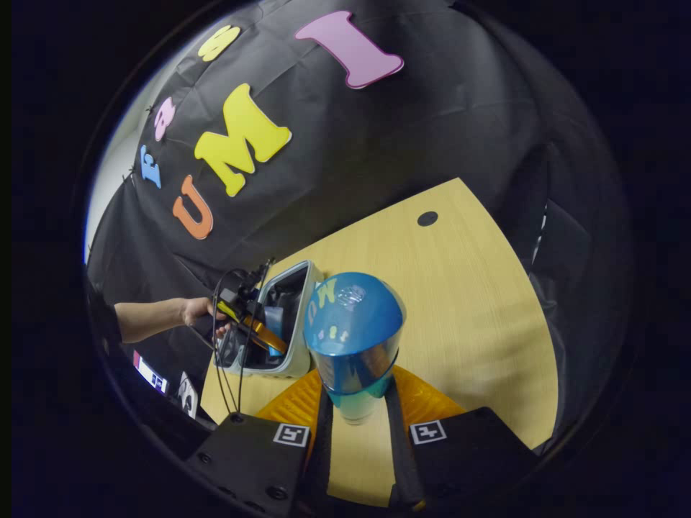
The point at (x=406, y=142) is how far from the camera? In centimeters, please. 59.1
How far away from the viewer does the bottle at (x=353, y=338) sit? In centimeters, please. 6.7
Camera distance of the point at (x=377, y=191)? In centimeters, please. 72.7
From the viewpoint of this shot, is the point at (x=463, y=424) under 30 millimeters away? no
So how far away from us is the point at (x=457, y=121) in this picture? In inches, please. 20.2
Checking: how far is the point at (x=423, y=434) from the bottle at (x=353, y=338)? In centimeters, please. 4.8
